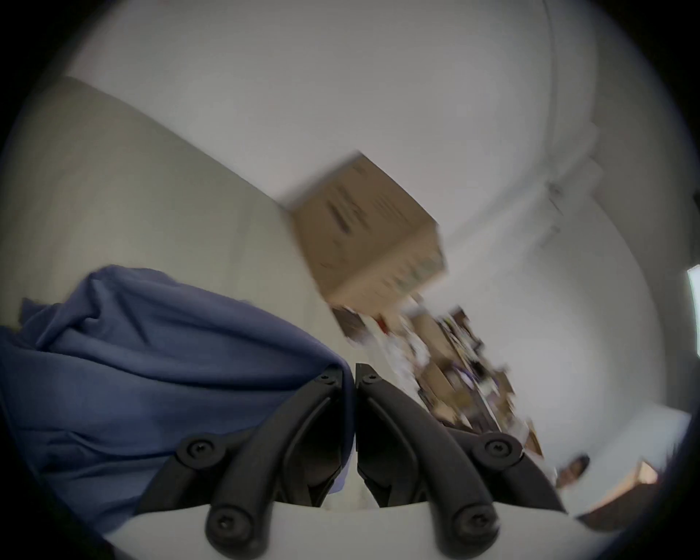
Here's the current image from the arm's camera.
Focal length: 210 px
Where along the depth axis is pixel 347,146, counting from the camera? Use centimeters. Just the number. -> 89.8
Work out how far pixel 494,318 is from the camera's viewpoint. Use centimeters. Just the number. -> 239.9
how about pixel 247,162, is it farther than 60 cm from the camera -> yes
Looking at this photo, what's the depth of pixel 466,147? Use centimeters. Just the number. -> 111.4
